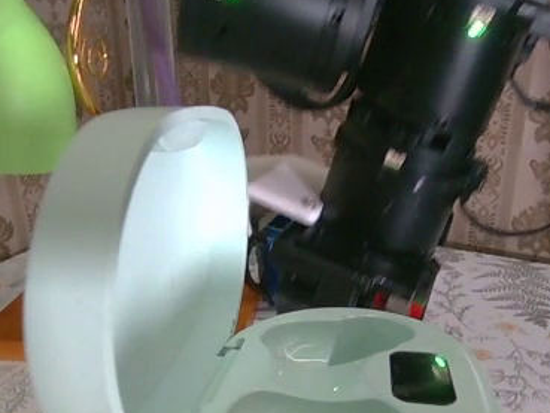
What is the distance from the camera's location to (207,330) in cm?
9.5

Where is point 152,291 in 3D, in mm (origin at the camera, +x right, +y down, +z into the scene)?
(-17, 12, 85)

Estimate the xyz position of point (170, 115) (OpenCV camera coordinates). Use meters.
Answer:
(-0.012, -0.011, 0.071)

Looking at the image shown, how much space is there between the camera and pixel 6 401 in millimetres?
425

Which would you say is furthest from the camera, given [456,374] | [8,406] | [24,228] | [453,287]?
[24,228]

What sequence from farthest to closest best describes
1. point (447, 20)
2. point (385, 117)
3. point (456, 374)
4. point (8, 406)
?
point (8, 406), point (385, 117), point (447, 20), point (456, 374)

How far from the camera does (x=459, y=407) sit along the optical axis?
68mm

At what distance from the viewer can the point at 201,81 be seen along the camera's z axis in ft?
2.751

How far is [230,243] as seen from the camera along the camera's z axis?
4.03 inches

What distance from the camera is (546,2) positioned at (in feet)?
0.684

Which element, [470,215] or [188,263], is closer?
[188,263]

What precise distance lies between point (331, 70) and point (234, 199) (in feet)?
0.396

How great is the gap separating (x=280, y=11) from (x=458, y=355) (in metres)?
0.148

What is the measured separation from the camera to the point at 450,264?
638mm

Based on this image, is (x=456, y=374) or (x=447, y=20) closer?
(x=456, y=374)

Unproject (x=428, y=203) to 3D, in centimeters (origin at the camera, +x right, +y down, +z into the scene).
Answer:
(6.1, -0.1, 22.7)

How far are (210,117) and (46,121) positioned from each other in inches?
13.78

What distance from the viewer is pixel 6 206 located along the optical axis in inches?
26.83

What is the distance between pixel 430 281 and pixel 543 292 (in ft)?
1.282

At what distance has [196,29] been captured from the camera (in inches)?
7.99

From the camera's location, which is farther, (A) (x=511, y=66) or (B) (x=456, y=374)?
(A) (x=511, y=66)

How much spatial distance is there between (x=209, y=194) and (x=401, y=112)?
137 mm
